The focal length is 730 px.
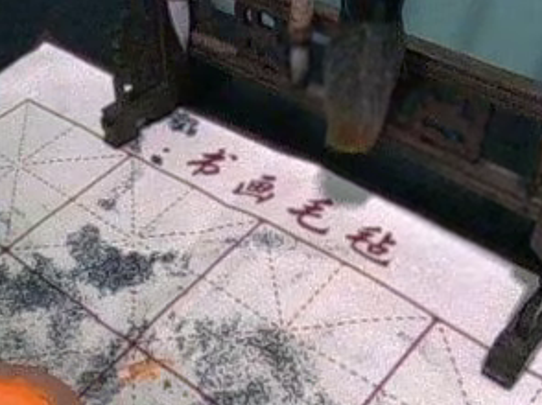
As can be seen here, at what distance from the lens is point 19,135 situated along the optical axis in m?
0.445

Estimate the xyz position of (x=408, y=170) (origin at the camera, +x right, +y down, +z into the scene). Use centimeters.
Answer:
(7.2, -1.7, 41.0)

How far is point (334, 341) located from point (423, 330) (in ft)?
0.130

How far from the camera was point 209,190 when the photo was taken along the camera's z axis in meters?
0.405

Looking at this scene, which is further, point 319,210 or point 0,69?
point 0,69

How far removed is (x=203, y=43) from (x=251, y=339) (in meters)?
0.169

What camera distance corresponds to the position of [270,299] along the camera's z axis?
1.146 feet

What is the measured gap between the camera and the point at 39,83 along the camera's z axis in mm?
486

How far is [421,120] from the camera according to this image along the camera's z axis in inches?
13.28

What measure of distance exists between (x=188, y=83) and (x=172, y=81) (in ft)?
0.051

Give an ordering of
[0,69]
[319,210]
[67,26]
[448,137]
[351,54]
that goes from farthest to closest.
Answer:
[67,26]
[0,69]
[319,210]
[448,137]
[351,54]

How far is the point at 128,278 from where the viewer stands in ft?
1.186

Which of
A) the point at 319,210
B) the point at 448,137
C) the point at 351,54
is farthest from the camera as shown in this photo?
the point at 319,210

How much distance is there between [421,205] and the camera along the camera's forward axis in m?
0.392

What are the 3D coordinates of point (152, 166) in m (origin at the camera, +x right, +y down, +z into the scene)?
(-0.070, -0.021, 0.422)

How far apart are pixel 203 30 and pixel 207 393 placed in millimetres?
208

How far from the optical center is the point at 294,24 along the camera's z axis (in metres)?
0.336

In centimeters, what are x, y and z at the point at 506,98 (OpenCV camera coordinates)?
(8.9, -4.0, 29.8)

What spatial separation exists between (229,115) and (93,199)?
0.104 m

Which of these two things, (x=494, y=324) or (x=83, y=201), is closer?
(x=494, y=324)

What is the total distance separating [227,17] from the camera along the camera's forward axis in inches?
17.05

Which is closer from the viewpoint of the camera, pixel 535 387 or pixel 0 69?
pixel 535 387

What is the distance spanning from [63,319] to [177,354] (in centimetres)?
6.1
